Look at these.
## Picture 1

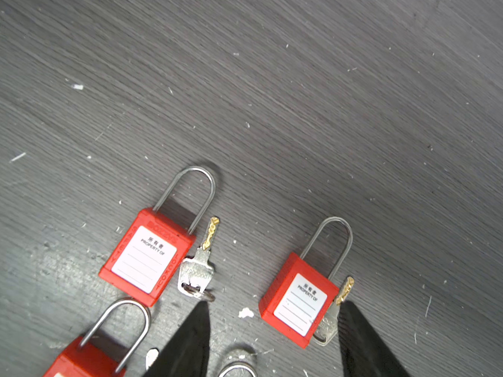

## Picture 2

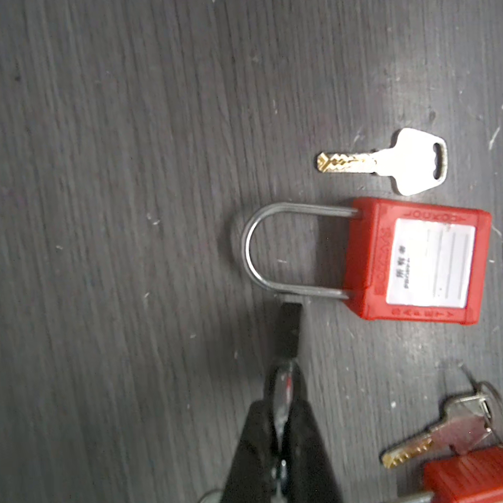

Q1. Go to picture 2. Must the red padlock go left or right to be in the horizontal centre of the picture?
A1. left

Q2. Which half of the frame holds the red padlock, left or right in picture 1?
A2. left

